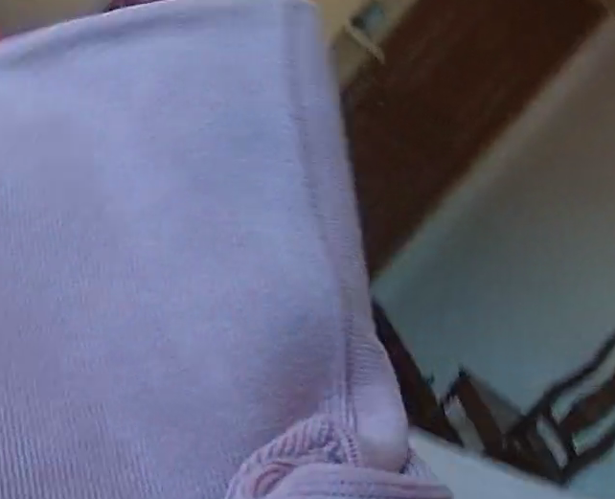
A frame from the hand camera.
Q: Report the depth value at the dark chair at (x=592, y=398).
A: That's 244.5 centimeters.
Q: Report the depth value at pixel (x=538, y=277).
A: That's 297.3 centimeters.
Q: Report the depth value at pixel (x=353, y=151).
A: That's 327.9 centimeters.
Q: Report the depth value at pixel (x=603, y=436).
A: That's 235.3 centimeters.
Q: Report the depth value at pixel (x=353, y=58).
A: That's 304.6 centimeters.
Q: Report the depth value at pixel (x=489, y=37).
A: That's 316.3 centimeters.
